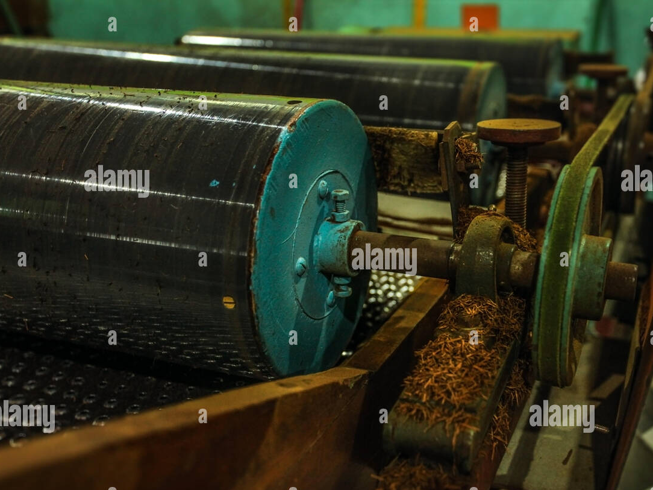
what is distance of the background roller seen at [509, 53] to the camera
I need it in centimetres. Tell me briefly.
159.5 cm or so.
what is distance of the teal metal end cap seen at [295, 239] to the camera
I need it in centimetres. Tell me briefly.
80.7 cm or so.
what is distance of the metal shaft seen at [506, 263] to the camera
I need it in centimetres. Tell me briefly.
80.2 cm or so.
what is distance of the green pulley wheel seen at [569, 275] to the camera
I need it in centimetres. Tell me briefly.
75.1 cm or so.
